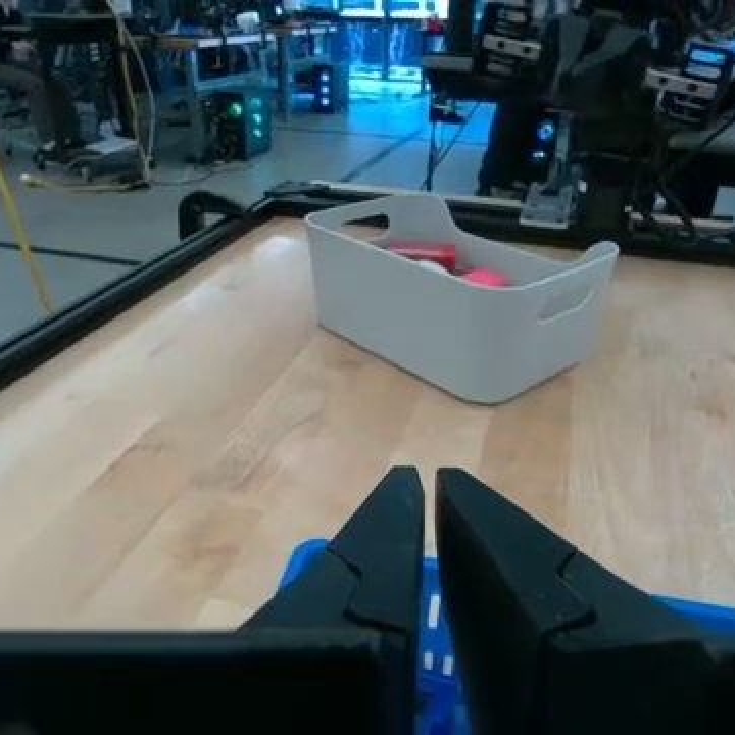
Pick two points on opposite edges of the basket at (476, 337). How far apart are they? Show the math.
True span ≈ 20.8 cm
Edges: (311, 260), (596, 337)
Span in pixels = √((596 - 311)² + (337 - 260)²) = 295 px
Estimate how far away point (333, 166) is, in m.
4.593
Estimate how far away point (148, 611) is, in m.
0.273
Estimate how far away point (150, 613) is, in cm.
27.2
